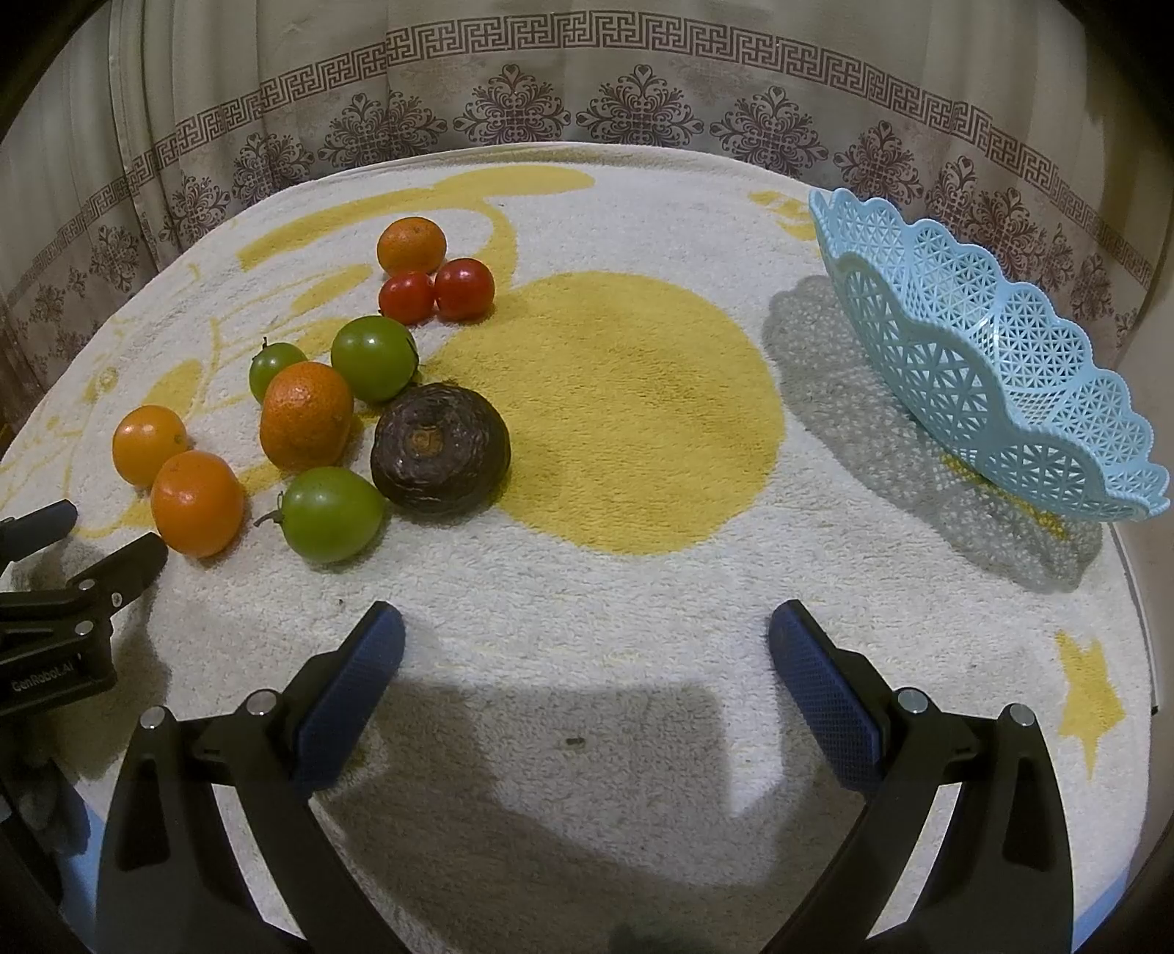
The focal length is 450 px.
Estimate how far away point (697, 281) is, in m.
0.210
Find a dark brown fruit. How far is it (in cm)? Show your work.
Position in the image: (442, 442)
Opposite edges: (429, 516), (454, 385)
Size in the image = sqrt((454 - 429)**2 + (516 - 385)**2) = 133 px
Physical size ~ 3.7 cm
Distance = focal length * physical size / size in the image = 450 * 3.7 / 133 = 12.5 cm
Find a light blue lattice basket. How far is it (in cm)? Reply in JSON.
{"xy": [931, 286], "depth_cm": 20.1}
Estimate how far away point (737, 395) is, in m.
0.157
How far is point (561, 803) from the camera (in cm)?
8.3
